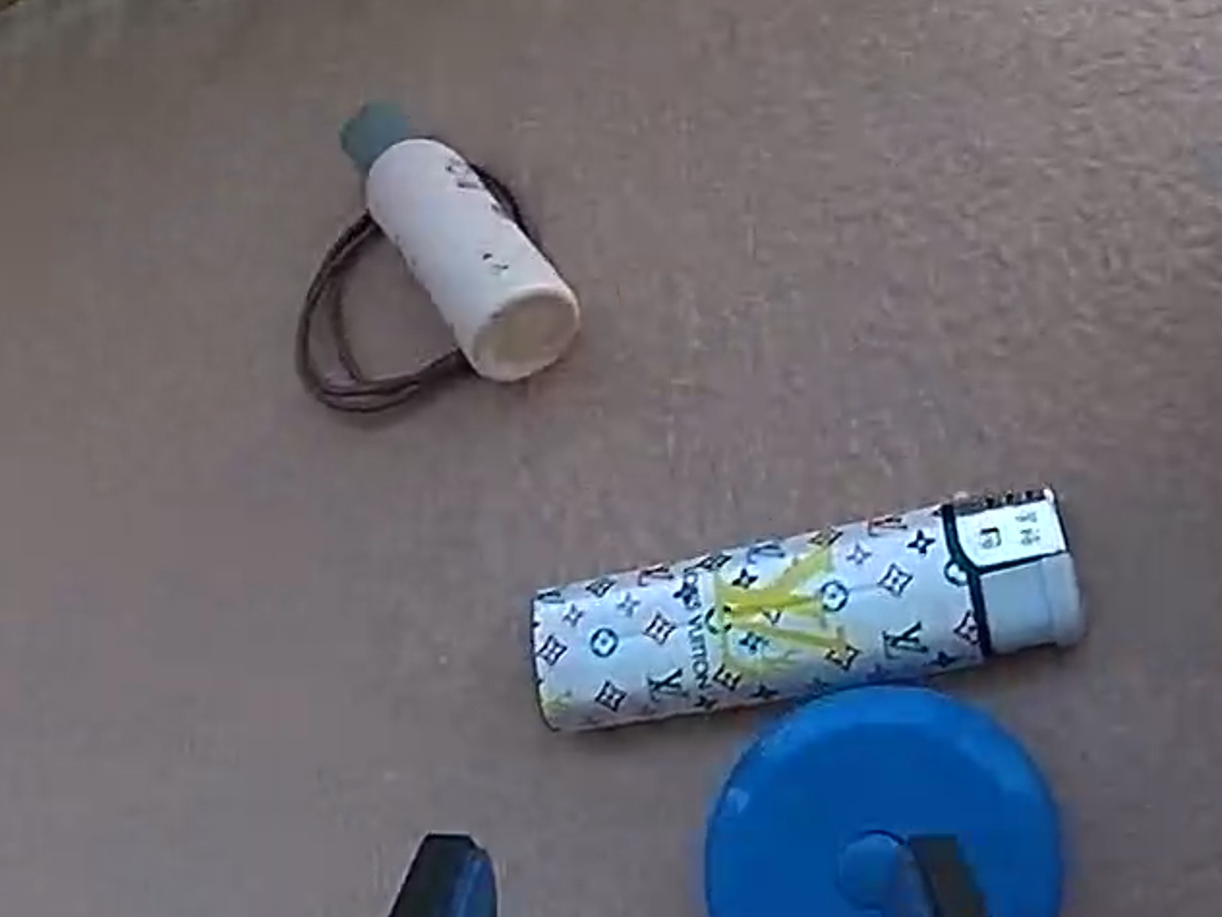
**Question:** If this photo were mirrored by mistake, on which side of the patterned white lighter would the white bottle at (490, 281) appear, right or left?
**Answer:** right

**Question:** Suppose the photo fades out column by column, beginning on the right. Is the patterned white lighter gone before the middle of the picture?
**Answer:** yes

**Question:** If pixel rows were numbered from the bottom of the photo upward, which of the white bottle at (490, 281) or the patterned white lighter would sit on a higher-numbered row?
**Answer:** the white bottle

